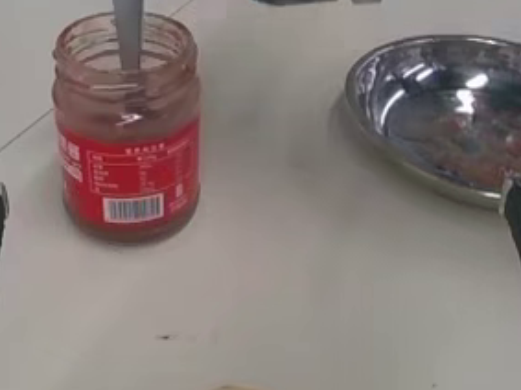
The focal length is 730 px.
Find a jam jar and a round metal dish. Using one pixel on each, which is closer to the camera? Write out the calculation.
Jam jar: pixel (126, 127), depth ≈ 26.7 cm
Round metal dish: pixel (501, 113), depth ≈ 36.7 cm
Compare the depths: 26.7 < 36.7
Closer: jam jar
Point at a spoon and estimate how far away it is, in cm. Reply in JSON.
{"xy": [126, 17], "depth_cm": 26.7}
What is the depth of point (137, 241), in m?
0.296
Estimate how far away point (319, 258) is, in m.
0.292
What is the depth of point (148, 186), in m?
0.282
